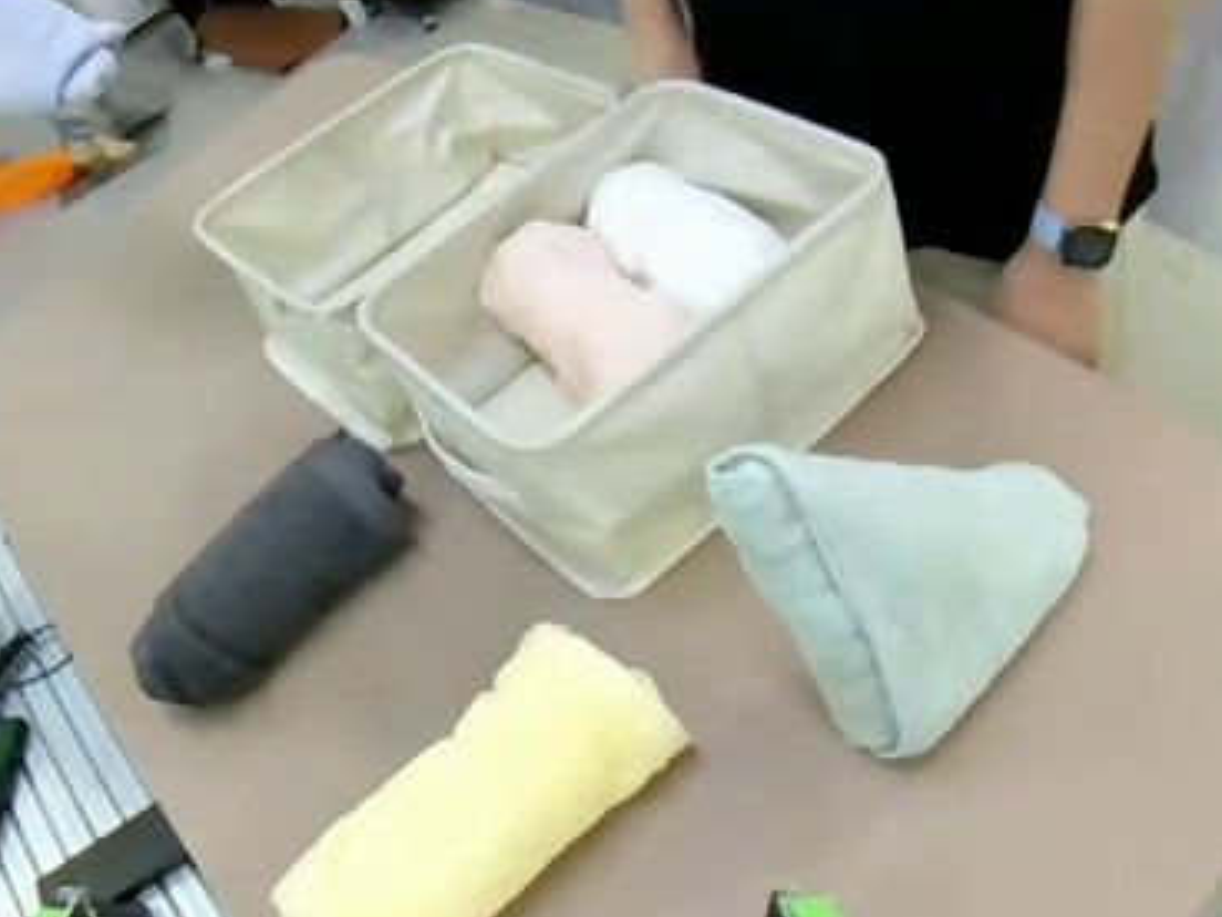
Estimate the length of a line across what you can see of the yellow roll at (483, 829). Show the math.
Actual size ≈ 8.2 cm
Edge pixels: (417, 762), (531, 878)
Apparent size = sqrt((531 - 417)^2 + (878 - 762)^2) = 163 px
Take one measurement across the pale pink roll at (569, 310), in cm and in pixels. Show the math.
Actual size ≈ 7.7 cm
Edge pixels: (531, 349), (616, 265)
Apparent size = sqrt((616 - 531)^2 + (349 - 265)^2) = 120 px
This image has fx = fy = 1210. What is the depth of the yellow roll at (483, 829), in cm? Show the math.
Distance = focal length * actual size / apparent size = 1210 * 8.2 / 163 = 60.9 cm
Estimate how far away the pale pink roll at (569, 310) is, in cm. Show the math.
Distance = focal length * actual size / apparent size = 1210 * 7.7 / 120 = 77.6 cm
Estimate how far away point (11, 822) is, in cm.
100.0
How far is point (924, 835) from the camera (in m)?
0.550
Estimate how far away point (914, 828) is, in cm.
55.3
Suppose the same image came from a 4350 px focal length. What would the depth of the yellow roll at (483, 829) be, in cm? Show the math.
Distance = focal length * actual size / apparent size = 4350 * 8.2 / 163 = 218.8 cm
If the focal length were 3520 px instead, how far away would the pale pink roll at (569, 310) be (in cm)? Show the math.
Distance = focal length * actual size / apparent size = 3520 * 7.7 / 120 = 225.9 cm
